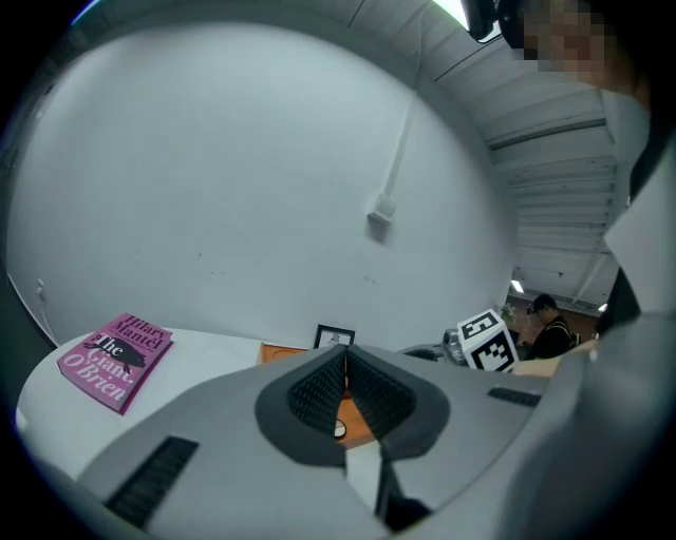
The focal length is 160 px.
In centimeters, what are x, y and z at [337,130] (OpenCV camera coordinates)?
(-0.8, -51.8, 48.5)

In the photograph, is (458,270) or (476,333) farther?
(458,270)

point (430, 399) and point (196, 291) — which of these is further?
point (196, 291)

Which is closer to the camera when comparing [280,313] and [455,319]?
[280,313]

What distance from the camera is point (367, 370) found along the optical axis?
0.080 meters

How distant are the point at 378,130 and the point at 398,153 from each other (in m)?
0.132

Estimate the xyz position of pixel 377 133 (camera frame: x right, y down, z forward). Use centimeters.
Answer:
(15.9, -56.6, 53.8)

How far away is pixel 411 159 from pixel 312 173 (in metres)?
0.475

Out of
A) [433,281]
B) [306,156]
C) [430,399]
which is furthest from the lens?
[433,281]

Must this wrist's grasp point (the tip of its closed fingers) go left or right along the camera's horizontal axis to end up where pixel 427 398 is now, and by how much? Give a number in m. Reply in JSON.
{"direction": "right", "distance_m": 0.024}

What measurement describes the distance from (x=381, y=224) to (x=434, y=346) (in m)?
0.477

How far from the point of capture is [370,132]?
527 millimetres

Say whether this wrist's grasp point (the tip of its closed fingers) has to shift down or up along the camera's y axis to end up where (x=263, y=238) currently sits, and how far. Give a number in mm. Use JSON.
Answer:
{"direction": "up", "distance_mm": 146}

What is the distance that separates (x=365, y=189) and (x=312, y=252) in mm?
310

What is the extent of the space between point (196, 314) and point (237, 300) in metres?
0.155

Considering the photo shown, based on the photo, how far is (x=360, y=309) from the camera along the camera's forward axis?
611mm

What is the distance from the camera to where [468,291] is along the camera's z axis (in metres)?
0.900

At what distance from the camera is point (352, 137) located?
507mm

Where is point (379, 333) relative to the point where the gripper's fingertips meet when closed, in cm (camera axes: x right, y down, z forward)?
(16.9, 23.5, 55.3)

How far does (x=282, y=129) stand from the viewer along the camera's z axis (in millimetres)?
423

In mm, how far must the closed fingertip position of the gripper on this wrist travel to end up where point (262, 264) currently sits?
443

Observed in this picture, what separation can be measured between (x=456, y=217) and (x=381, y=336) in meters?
0.768

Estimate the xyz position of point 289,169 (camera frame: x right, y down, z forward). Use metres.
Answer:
(-0.161, -0.324, 0.457)

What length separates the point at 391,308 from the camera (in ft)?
2.185

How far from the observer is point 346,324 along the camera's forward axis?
0.599 meters

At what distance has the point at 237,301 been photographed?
1.488 feet

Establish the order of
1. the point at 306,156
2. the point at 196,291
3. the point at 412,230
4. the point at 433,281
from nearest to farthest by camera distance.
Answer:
1. the point at 196,291
2. the point at 306,156
3. the point at 412,230
4. the point at 433,281
